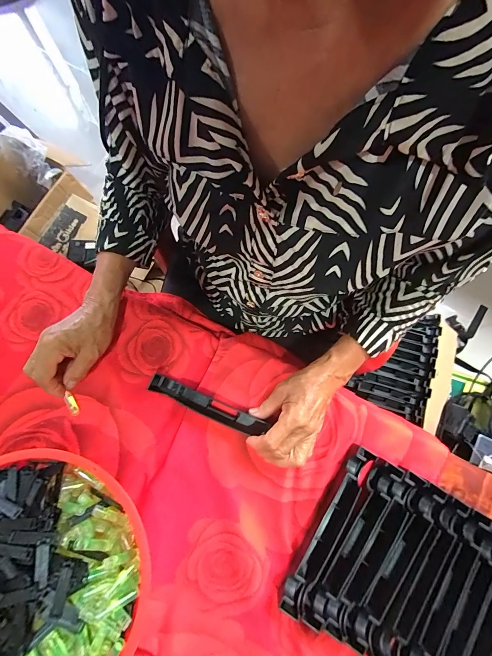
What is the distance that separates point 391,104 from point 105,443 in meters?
0.439

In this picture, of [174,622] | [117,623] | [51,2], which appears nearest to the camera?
[117,623]

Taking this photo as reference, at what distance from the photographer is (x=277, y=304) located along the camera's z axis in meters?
0.385

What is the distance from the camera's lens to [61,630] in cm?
28.5

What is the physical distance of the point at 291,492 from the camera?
1.218 ft

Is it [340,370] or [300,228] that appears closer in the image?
[300,228]

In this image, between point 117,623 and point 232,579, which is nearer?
point 117,623

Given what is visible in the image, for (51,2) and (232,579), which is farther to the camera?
(51,2)

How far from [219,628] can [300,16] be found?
1.790 ft

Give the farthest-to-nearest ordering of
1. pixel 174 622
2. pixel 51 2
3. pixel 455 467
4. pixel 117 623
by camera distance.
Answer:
1. pixel 51 2
2. pixel 455 467
3. pixel 174 622
4. pixel 117 623

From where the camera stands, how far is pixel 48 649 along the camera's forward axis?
278mm

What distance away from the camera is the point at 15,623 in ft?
0.882

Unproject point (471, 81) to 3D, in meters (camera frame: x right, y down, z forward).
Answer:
(0.110, -0.120, 0.144)

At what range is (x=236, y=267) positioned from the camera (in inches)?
13.81

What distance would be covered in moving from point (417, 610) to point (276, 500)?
182 mm

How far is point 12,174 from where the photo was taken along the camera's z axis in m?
0.904

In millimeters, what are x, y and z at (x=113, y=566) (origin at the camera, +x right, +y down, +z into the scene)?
(-136, 246, 303)

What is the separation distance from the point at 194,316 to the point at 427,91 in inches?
15.82

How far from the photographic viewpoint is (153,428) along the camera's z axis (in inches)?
15.42

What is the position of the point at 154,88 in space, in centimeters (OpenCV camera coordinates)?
(-6.9, -18.0, 22.1)

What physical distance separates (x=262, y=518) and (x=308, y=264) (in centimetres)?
31.0

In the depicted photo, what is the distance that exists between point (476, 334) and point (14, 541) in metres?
1.231

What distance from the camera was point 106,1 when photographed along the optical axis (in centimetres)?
18.0
